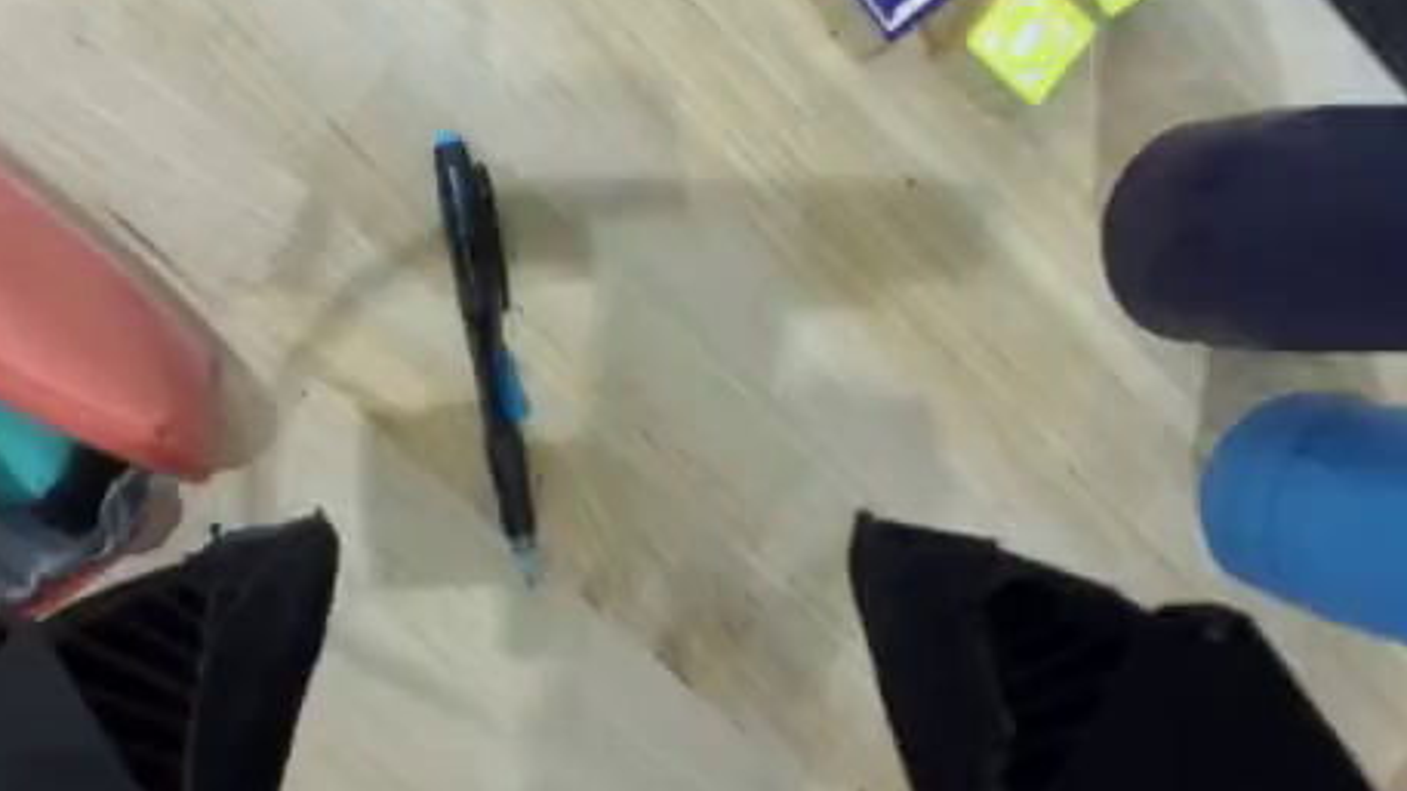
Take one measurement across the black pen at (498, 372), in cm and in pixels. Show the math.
True size: about 14.7 cm
Edge pixels: (456, 138), (537, 583)
Size in pixels = sqrt((537 - 456)^2 + (583 - 138)^2) = 452 px
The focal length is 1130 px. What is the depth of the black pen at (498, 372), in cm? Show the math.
Depth = focal length * true size / size in pixels = 1130 * 14.7 / 452 = 36.8 cm
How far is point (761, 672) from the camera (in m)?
0.398
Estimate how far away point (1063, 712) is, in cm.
12.9
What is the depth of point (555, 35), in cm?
35.1
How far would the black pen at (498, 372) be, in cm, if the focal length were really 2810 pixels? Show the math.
Depth = focal length * true size / size in pixels = 2810 * 14.7 / 452 = 91.4 cm
